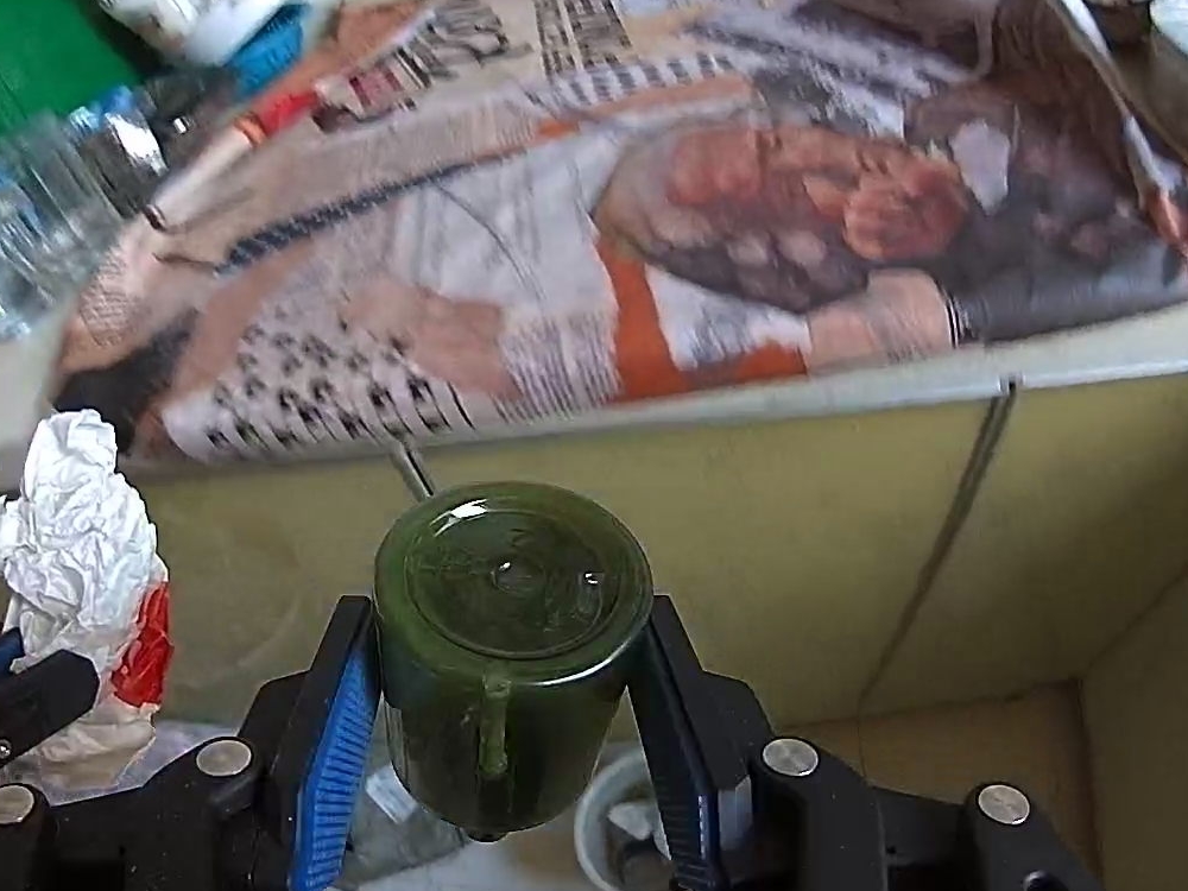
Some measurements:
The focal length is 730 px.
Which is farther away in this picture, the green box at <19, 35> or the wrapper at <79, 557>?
the green box
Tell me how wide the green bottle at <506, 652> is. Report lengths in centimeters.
3.9 centimeters
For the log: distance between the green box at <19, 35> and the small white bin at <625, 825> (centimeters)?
97.2 centimeters
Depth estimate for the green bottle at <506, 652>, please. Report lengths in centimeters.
10.2 centimeters
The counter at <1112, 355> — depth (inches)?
10.3 inches
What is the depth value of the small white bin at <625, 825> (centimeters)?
70.8 centimeters
